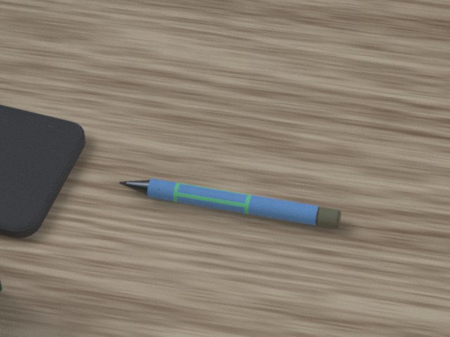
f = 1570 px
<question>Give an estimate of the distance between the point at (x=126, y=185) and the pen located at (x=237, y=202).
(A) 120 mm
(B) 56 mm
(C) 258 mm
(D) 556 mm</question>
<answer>(B) 56 mm</answer>
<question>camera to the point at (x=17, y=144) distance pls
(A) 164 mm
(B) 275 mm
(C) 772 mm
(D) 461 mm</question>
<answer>(C) 772 mm</answer>
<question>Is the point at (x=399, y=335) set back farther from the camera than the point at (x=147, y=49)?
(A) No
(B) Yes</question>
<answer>(A) No</answer>
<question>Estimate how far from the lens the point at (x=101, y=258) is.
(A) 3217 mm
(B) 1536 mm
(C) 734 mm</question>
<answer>(C) 734 mm</answer>
